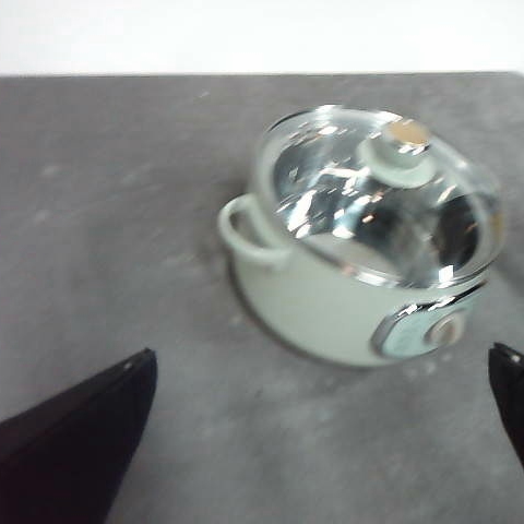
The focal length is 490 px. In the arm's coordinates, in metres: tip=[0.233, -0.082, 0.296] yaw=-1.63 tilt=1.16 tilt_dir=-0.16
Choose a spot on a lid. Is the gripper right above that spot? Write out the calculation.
Lid: pixel (357, 223)
Going straight down, the gripper lands: below the image
Offset right in the image ≈ 0.098 m
Offset up in the image ≈ 0.362 m
Image right, in the arm's axes = (cos(yaw), sin(yaw)) = (cos(-1.63), sin(-1.63)) = (-0.059, -0.998)
Image up, in the arm's axes = (-sin(yaw), cos(yaw)) = (0.998, -0.059)
Move = offset right × image right + offset up × image up = 0.098 × (-0.059, -0.998) + 0.362 × (0.998, -0.059) = (0.355, -0.119) m
Goal = tip + move = (0.233, -0.082) + (0.355, -0.119) = (0.588, -0.201) m
Length of the move = √(0.355² + (-0.119)²) = 0.374 m
Lined up (within 0.02 m)? 0.374 ≥ 0.02, so no
